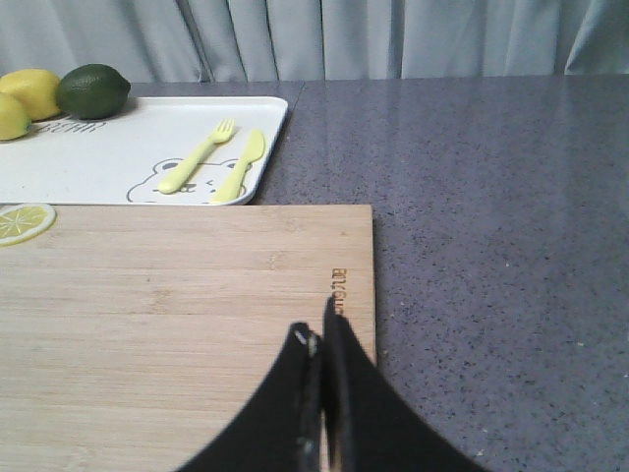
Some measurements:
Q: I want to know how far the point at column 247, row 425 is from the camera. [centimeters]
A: Looks like 7 centimeters.
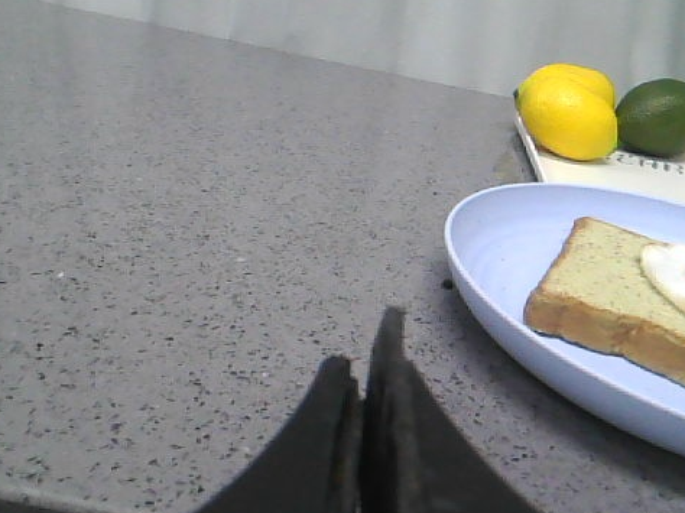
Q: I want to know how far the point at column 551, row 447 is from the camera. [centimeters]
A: Looks like 24 centimeters.
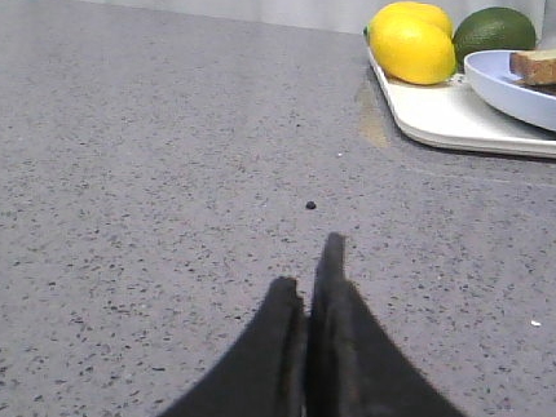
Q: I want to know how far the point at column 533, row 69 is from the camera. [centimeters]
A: Looks like 45 centimeters.
